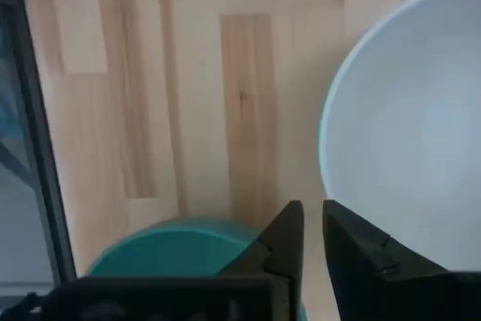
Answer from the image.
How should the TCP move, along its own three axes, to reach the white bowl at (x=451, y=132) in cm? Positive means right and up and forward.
10.1, 0.1, 9.9
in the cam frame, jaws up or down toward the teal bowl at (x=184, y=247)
down
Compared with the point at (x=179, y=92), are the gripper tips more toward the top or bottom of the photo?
bottom
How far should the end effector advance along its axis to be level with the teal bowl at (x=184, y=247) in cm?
10.7
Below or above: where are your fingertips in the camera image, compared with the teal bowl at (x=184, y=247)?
above
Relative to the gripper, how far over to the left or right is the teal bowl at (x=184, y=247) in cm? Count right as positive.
-9.0
